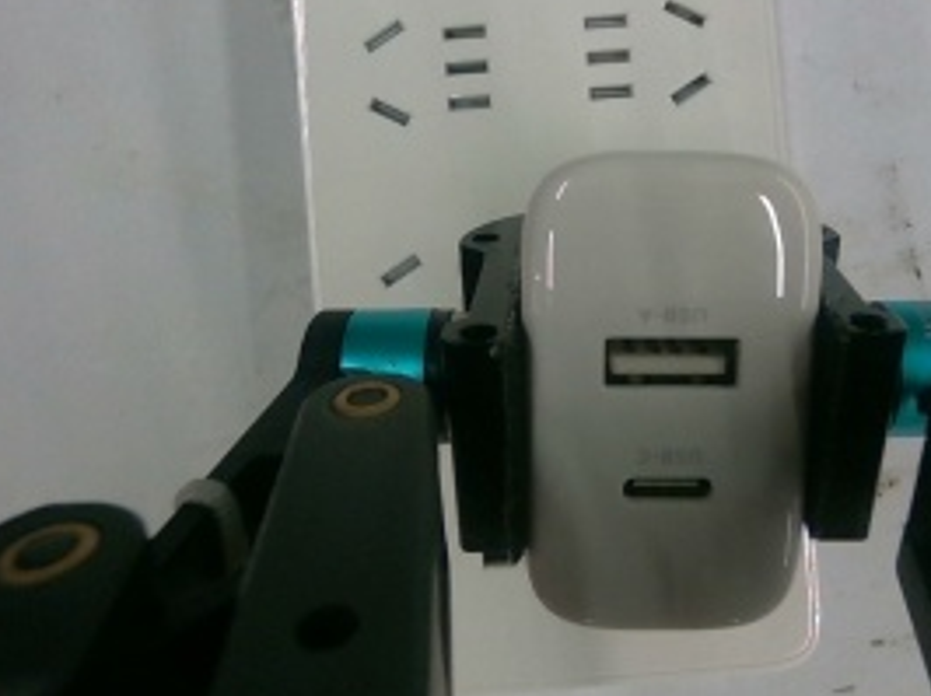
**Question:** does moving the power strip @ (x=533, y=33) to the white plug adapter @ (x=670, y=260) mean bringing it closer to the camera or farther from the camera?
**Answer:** closer

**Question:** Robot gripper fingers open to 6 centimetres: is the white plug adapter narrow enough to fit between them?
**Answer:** yes

